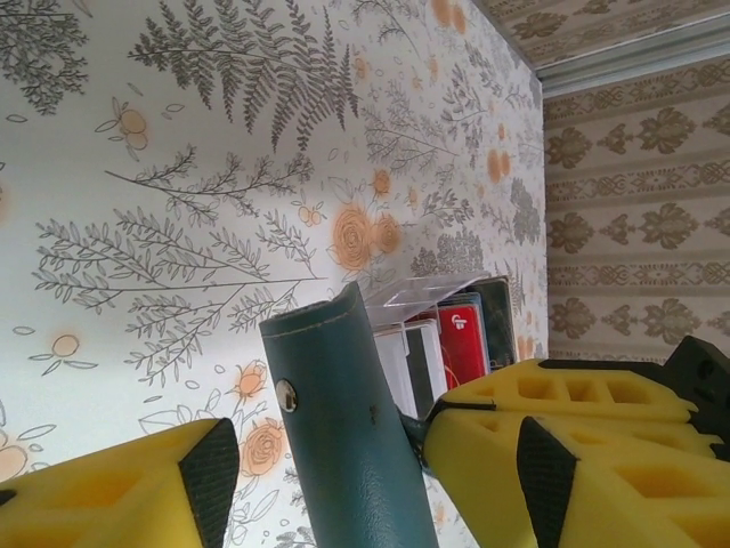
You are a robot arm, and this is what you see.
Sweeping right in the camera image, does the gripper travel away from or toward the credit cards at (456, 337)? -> toward
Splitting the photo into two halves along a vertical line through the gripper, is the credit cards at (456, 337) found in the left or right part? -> right
